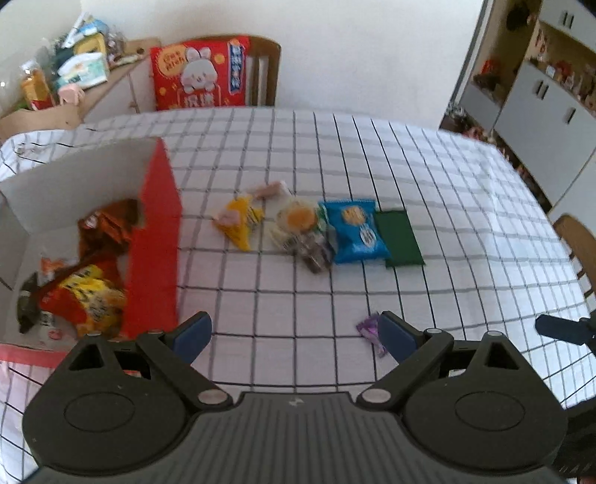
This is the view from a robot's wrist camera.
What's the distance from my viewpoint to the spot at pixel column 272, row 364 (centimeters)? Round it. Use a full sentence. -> Measured from the camera, the spot at pixel column 272, row 364 is 23cm away.
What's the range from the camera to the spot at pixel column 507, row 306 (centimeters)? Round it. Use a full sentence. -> From where the picture was taken, the spot at pixel column 507, row 306 is about 28cm away.
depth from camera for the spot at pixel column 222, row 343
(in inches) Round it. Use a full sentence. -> The camera is separated from the spot at pixel column 222, row 343 by 9in.
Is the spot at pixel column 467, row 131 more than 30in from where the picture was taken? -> Yes
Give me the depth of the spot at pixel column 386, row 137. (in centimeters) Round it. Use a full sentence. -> The camera is separated from the spot at pixel column 386, row 137 by 46cm.
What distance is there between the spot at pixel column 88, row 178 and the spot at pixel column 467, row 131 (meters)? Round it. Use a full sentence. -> The real-world distance between the spot at pixel column 88, row 178 and the spot at pixel column 467, row 131 is approximately 2.70m.
